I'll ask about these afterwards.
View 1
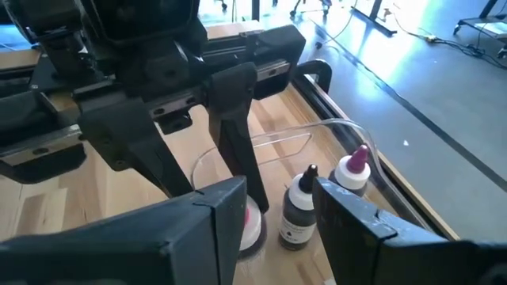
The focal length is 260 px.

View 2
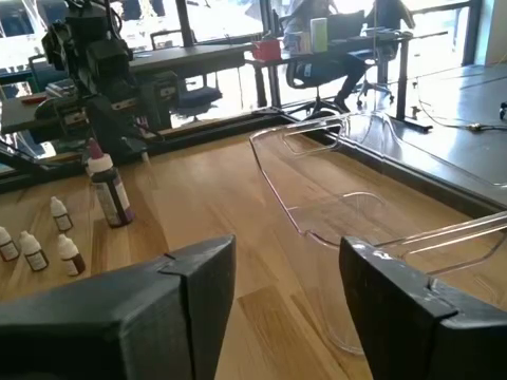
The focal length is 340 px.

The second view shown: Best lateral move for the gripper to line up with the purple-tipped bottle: left.
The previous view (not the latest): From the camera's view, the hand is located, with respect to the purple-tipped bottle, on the left.
